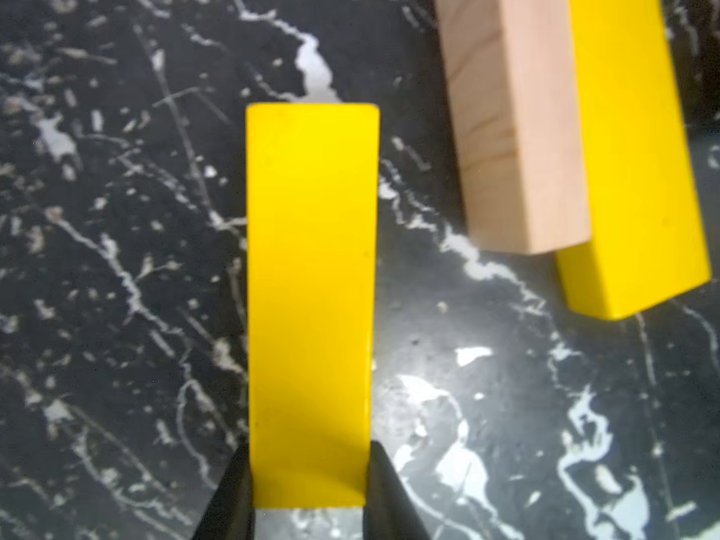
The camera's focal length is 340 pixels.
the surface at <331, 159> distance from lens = 7.0 cm
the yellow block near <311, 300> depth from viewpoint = 7.3 cm
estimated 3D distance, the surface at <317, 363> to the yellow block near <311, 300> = 1.3 cm
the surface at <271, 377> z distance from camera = 7.3 cm
